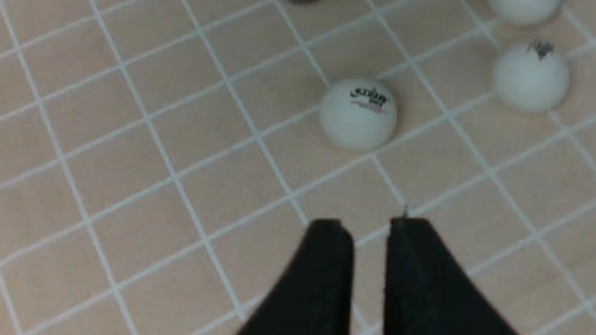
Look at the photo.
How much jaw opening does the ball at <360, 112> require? 3.8 cm.
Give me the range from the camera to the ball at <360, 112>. 39.5 cm.
